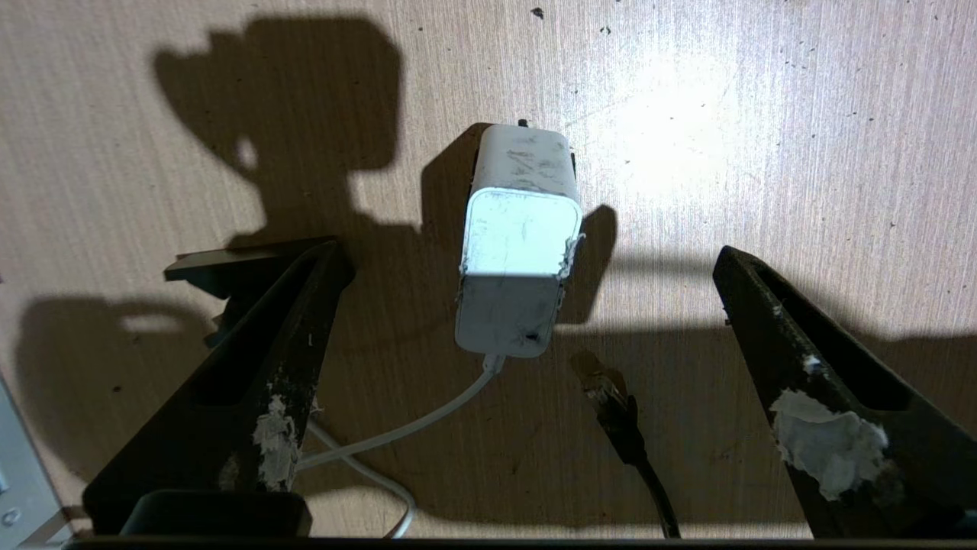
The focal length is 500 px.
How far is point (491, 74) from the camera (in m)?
0.176
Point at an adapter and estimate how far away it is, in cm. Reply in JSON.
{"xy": [519, 244], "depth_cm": 13.3}
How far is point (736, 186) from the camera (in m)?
0.187
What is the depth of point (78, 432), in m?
0.223
